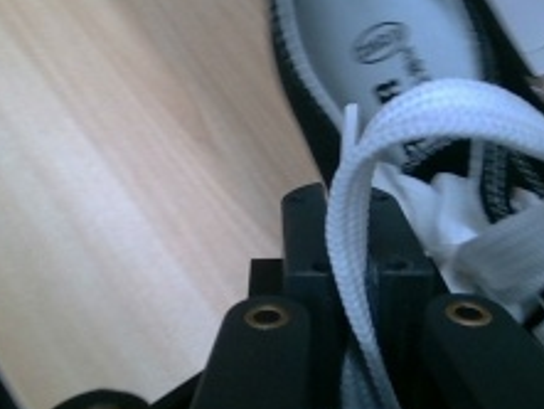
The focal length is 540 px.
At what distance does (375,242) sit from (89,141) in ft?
0.566

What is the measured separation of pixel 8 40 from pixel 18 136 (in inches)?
1.81

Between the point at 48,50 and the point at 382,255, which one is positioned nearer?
the point at 382,255

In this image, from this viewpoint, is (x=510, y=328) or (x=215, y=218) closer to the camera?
(x=510, y=328)

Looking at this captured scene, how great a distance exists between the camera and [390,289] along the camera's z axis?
7.6 cm

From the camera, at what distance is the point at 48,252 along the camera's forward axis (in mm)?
221

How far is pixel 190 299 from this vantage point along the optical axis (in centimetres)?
20.8

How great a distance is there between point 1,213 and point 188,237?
0.270 ft

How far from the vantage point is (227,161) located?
21.5cm

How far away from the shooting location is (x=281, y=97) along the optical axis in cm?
21.6

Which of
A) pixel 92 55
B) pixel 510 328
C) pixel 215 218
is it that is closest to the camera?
pixel 510 328

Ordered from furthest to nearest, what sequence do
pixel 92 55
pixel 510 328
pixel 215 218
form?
1. pixel 92 55
2. pixel 215 218
3. pixel 510 328

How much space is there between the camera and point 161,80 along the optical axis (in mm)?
225

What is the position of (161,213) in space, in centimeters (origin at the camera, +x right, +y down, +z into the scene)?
(-4.4, 0.3, 21.6)

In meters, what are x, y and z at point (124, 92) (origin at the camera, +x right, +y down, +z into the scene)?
(-0.062, -0.048, 0.227)

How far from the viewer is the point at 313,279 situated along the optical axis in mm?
79

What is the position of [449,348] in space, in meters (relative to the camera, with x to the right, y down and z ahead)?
(0.021, 0.017, 0.064)

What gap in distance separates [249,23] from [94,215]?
4.03 inches

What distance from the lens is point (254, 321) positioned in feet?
0.240

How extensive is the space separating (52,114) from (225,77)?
0.251ft

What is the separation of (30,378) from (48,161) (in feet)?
0.287

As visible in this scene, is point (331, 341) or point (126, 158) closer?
point (331, 341)

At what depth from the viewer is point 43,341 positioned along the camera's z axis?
21.5 cm
